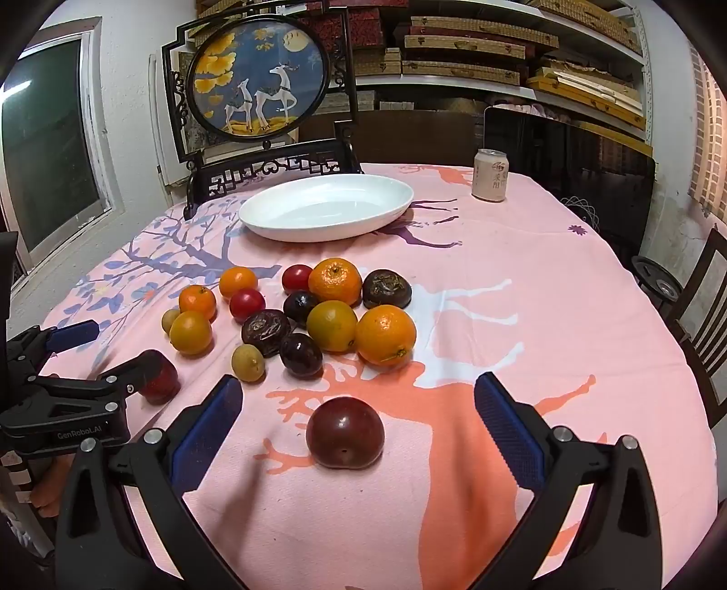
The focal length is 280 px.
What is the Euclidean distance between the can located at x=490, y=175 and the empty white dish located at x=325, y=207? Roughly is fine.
29 centimeters
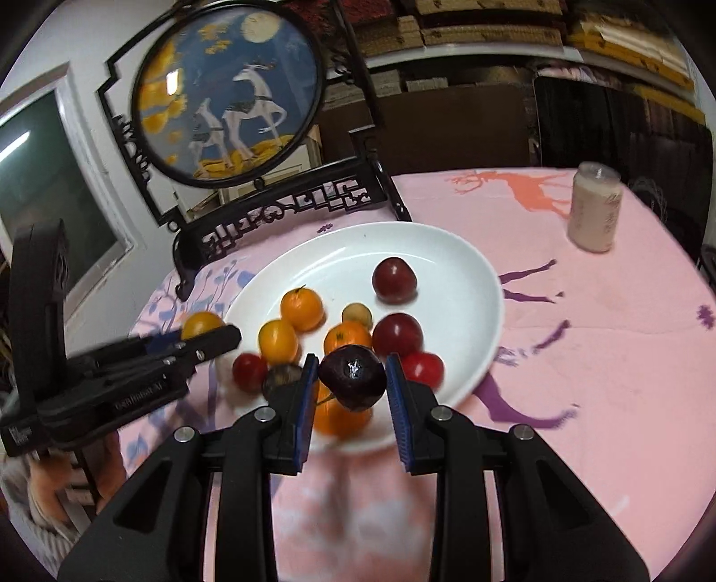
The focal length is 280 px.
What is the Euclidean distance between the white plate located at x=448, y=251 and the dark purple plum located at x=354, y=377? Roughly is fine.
19 centimeters
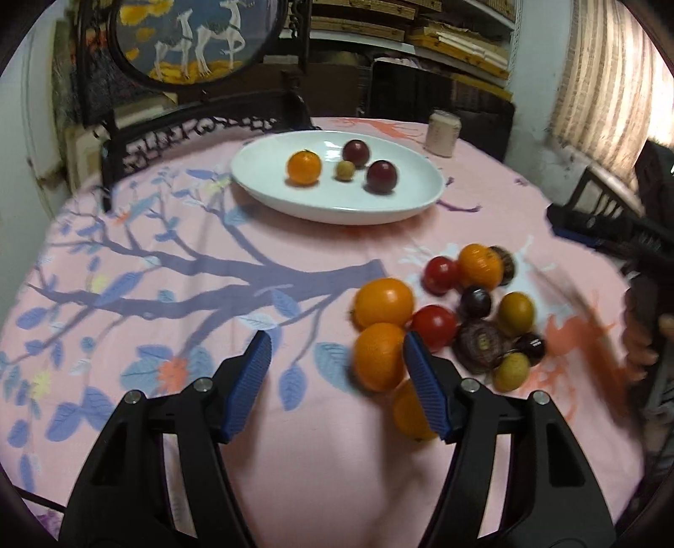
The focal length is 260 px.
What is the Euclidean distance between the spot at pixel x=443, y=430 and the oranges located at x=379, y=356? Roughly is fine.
6 centimeters
